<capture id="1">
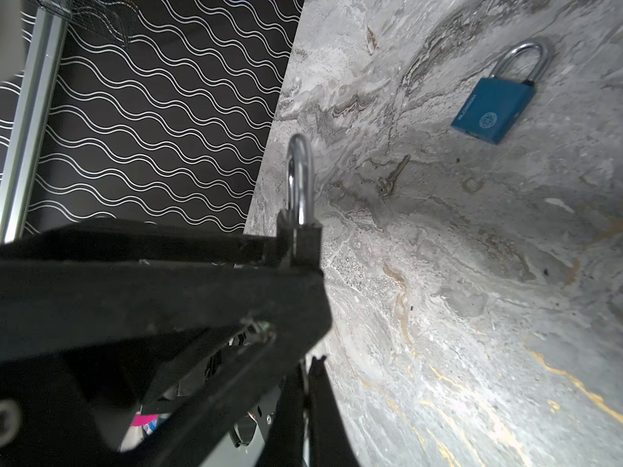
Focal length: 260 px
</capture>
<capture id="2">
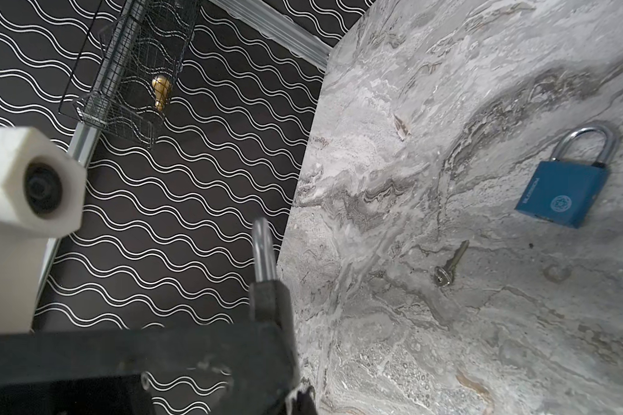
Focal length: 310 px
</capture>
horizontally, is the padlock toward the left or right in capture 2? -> right
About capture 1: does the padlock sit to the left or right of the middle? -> right
